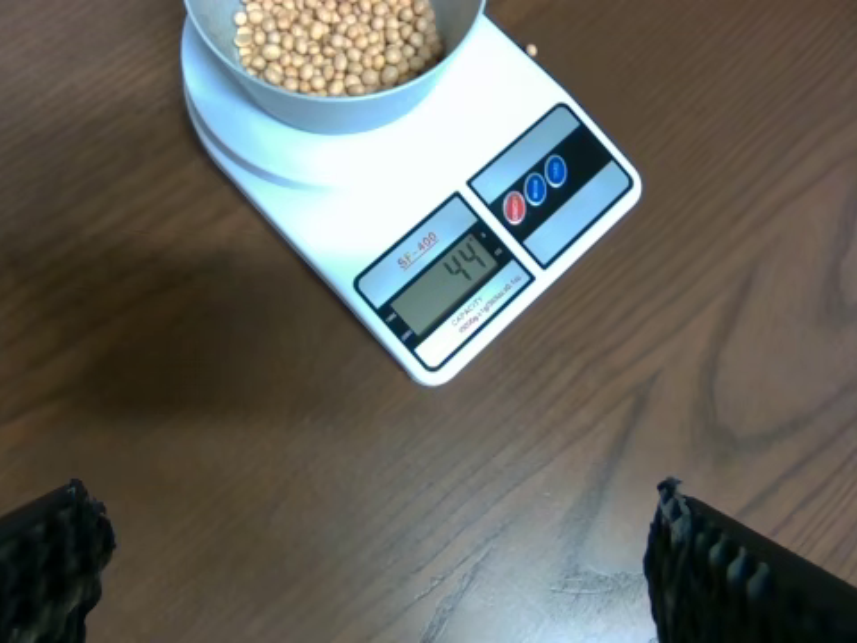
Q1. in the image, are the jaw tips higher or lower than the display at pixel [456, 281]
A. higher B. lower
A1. B.

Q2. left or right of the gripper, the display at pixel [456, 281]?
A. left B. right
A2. B.

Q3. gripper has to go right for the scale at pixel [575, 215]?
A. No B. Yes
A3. B.

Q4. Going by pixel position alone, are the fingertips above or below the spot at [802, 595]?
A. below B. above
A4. B.

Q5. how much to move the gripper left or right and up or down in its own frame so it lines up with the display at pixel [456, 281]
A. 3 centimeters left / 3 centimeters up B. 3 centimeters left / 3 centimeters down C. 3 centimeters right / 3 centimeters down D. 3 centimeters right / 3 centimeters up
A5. C.

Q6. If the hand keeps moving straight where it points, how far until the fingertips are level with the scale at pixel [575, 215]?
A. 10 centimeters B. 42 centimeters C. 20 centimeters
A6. C.

